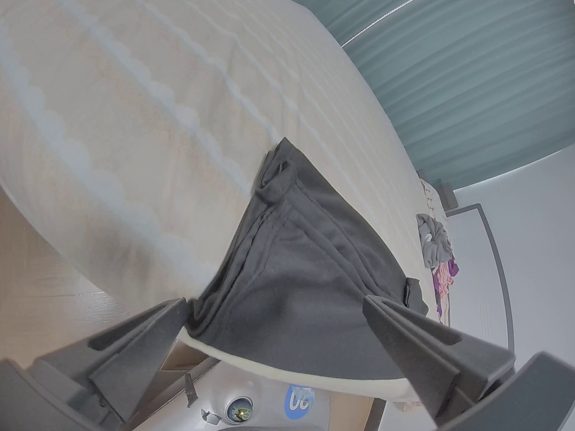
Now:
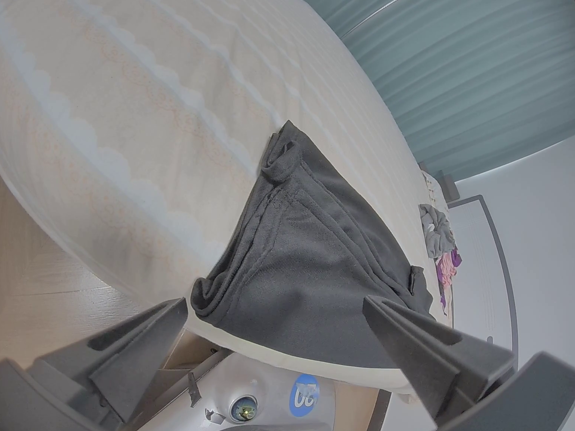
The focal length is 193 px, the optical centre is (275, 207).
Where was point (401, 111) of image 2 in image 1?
[401, 120]
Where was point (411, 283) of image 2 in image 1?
[407, 295]
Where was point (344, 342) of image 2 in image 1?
[335, 357]
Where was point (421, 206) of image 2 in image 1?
[418, 216]
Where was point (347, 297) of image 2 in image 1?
[339, 312]
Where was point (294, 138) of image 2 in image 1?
[290, 157]
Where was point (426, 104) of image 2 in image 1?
[426, 113]
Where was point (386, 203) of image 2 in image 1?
[383, 216]
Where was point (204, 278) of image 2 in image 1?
[196, 299]
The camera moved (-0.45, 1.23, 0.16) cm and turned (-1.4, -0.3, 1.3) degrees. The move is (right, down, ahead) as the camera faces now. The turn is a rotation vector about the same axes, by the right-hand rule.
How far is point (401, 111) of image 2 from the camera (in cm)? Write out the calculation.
Match in image 1: (401, 120)
Lens distortion: too large to triangulate
Depth by eye ≈ 132.8 cm
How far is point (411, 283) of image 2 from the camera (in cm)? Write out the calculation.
Match in image 1: (407, 295)
Lens distortion: too large to triangulate
Depth by eye ≈ 34.1 cm
